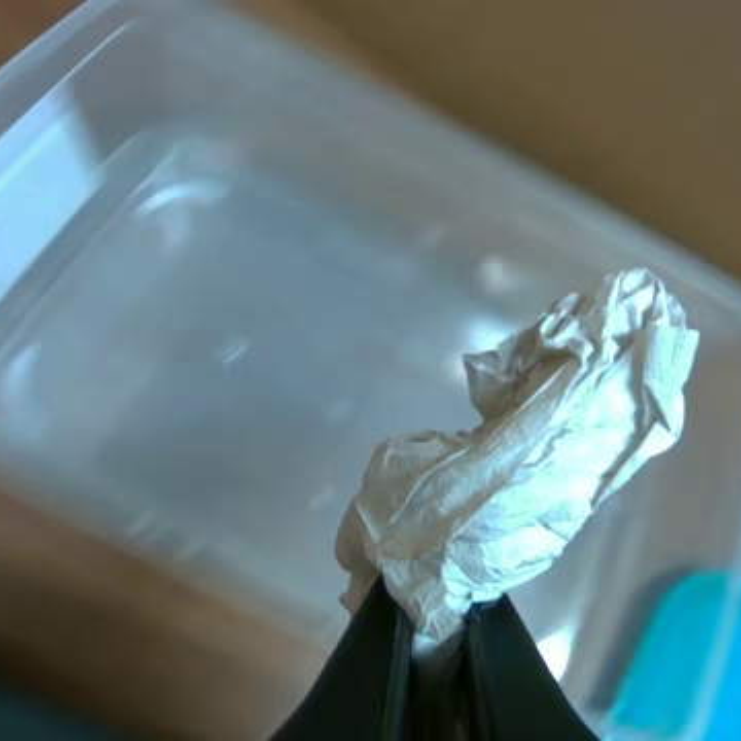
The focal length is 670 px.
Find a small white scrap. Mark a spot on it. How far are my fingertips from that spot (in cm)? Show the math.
Where the fingertips would meet: at (431, 609), depth ≈ 9.5 cm
Small white scrap: at (474, 503), depth ≈ 8.4 cm
Forward = object depth − fingertip depth = 8.4 − 9.5 = -1.1 cm
Right of the fingertips ≈ 0.6 cm
Down from the fingertips ≈ -1.7 cm
Total distance = √(forward² + right² + down²) = √((-1.1)² + 0.6² + (-1.7)²) = 2.1 cm
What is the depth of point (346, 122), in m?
0.31
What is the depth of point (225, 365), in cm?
32.3
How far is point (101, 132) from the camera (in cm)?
32.3
